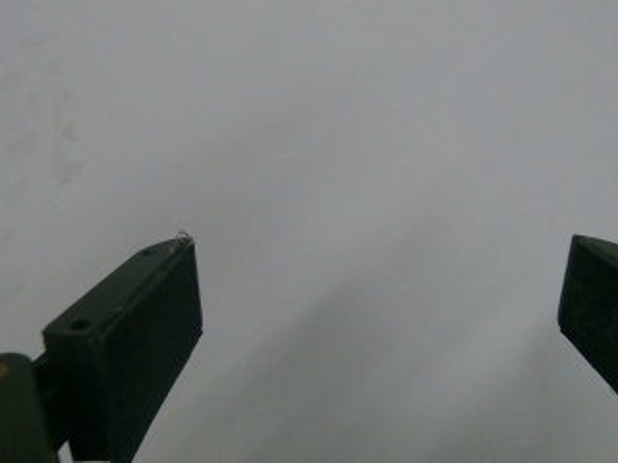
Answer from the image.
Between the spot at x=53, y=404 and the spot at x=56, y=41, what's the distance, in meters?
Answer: Best guess: 0.225 m.
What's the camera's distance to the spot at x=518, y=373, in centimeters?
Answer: 13.1 cm, roughly.
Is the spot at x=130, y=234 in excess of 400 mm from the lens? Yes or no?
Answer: no
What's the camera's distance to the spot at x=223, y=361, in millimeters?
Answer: Close to 145 mm.
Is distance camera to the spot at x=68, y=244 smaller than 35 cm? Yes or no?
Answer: yes
